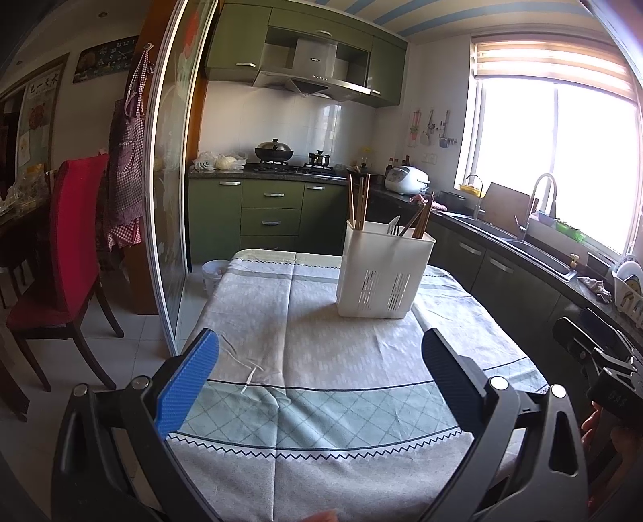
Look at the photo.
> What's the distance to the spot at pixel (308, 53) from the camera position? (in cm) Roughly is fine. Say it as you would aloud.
one hundred fifty-four centimetres
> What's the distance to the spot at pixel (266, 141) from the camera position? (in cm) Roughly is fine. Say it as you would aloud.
two hundred five centimetres
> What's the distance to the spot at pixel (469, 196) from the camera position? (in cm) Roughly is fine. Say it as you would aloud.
one hundred fifty-one centimetres
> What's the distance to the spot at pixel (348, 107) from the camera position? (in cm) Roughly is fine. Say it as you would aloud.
two hundred seventeen centimetres
